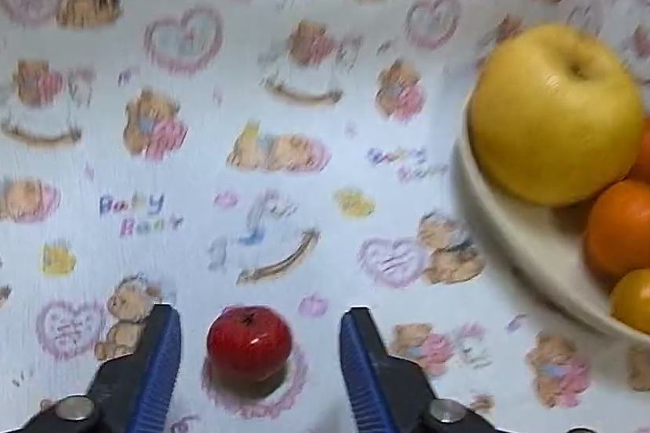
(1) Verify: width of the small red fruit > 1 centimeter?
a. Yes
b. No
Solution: a
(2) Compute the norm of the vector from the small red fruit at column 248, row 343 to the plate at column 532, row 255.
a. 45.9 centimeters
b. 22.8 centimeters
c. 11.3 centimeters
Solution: c
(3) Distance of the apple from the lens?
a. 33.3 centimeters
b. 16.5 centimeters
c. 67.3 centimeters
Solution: b
